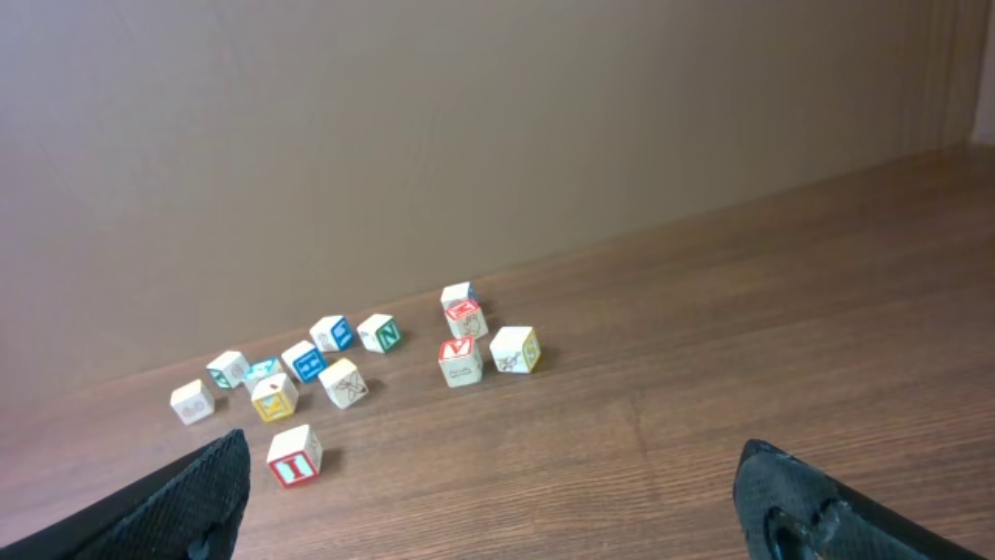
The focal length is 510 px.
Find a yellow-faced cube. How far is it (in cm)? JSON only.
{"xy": [274, 394], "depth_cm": 47.6}
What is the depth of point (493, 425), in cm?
38.9
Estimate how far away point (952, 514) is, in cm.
23.8
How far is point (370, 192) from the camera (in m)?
0.597
